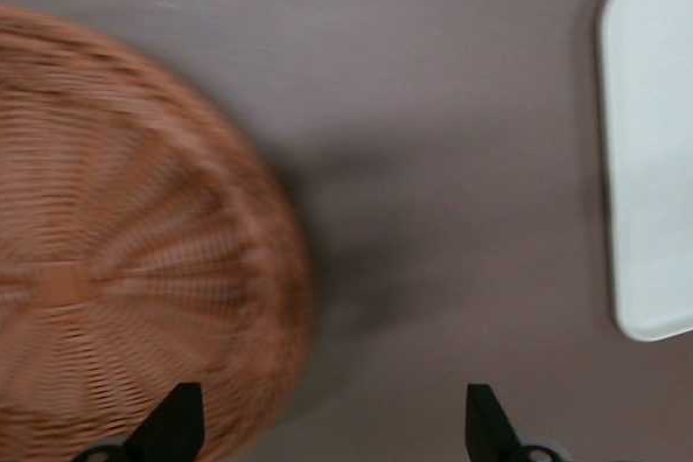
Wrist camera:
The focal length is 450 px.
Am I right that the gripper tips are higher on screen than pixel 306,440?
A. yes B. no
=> A
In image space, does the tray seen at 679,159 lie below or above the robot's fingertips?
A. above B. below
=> A
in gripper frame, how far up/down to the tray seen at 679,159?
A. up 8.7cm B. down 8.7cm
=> A
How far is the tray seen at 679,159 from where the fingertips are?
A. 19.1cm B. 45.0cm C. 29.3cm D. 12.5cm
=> C
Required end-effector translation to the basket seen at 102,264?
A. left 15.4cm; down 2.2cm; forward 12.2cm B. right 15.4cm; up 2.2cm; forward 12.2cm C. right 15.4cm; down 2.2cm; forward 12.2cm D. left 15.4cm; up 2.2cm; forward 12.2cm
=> D
